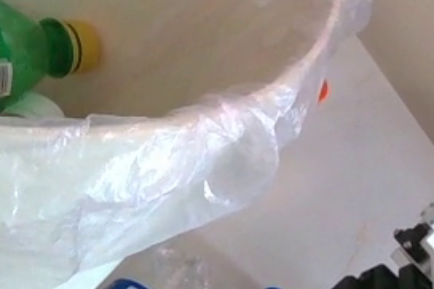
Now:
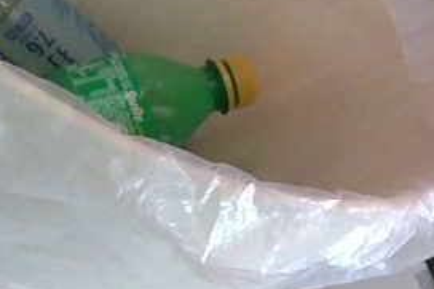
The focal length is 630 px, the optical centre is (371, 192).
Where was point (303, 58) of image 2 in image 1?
[148, 4]
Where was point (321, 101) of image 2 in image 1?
[174, 46]
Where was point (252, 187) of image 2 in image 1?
out of view
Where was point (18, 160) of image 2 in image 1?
out of view
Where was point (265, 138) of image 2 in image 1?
[130, 98]
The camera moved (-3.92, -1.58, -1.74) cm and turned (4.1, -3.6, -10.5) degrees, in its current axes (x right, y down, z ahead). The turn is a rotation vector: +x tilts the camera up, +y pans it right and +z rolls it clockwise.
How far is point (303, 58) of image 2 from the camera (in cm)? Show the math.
Same point in image 1: (148, 4)
Lens distortion: small
With the camera's turn undone = (148, 4) rotated by (-4.1, 3.6, 10.5) degrees = (228, 23)
Disparity in x = 228 - 303 = -75 px
Pixels from centre = 228 - 371 = -143 px
Depth = (focal length · move right - pixels from centre · move ahead) / disparity = (630 · (-3.92) - (-143) · (-1.74)) / (-75) = (-2469.6 - 248.82) / (-75) = -2718.42 / (-75) = 36.2 cm
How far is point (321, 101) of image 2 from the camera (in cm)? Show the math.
Same point in image 1: (174, 46)
Lens distortion: small
With the camera's turn undone = (174, 46) rotated by (-4.1, 3.6, 10.5) degrees = (244, 66)
Disparity in x = 244 - 321 = -77 px
Pixels from centre = 244 - 371 = -127 px
Depth = (focal length · move right - pixels from centre · move ahead) / disparity = (630 · (-3.92) - (-127) · (-1.74)) / (-77) = (-2469.6 - 220.98) / (-77) = -2690.58 / (-77) = 34.9 cm
